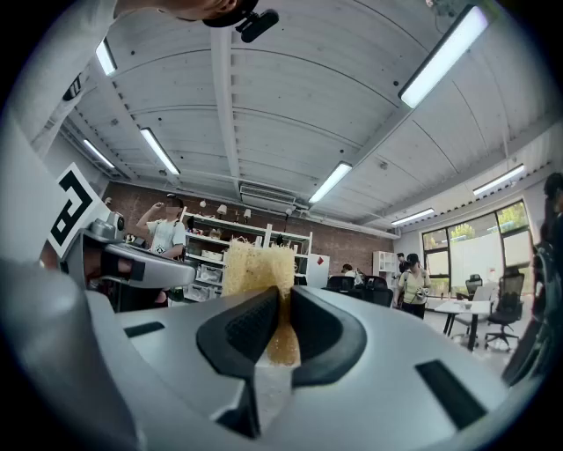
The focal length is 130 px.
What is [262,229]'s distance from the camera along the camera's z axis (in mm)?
2750

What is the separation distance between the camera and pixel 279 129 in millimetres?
1572

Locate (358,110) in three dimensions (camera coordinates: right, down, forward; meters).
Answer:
(0.806, -1.236, 1.113)

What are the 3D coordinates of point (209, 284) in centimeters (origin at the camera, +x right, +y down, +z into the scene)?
(-152.0, 125.3, 226.6)

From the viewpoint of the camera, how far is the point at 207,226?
2.970 meters

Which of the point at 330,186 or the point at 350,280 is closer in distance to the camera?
the point at 350,280

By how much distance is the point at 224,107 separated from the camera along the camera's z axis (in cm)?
113.9

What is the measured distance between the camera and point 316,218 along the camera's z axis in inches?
134.33

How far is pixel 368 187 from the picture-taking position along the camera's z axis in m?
2.385

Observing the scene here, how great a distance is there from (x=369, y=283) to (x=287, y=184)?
7.695ft

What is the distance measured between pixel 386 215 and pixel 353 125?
2584mm

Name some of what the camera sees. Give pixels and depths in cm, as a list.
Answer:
- sponge (256, 269): 10.5 cm

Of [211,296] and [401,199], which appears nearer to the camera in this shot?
[211,296]

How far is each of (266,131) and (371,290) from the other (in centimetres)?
244.7

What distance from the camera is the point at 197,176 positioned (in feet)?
9.429

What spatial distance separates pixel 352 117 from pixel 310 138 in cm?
61.1

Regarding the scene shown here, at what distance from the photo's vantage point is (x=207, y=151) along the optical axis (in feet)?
6.811
